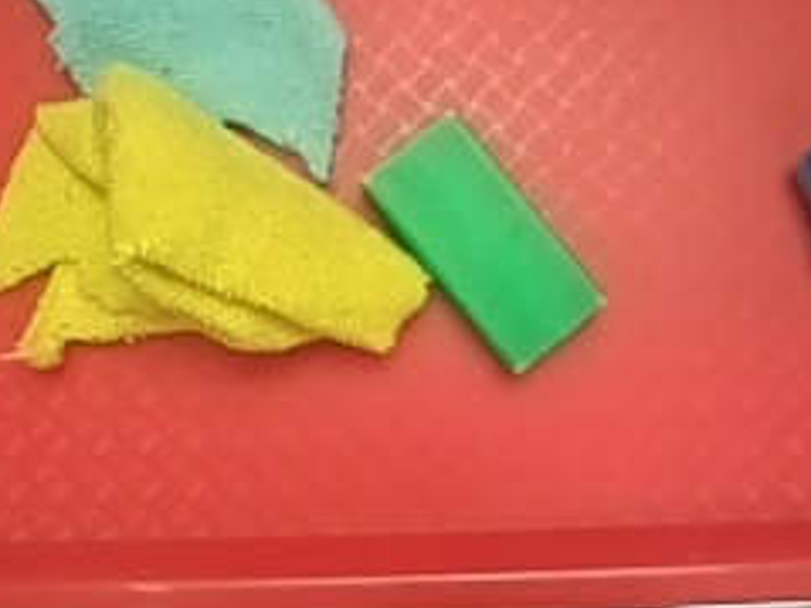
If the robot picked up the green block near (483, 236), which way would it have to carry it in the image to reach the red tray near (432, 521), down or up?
Down.

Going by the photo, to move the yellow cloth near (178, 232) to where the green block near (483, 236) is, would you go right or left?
Right.

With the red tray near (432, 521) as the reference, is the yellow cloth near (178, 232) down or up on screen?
Up.

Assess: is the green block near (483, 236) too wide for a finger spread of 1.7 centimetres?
Yes.

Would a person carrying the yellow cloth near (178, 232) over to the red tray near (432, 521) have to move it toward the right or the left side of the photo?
Right.

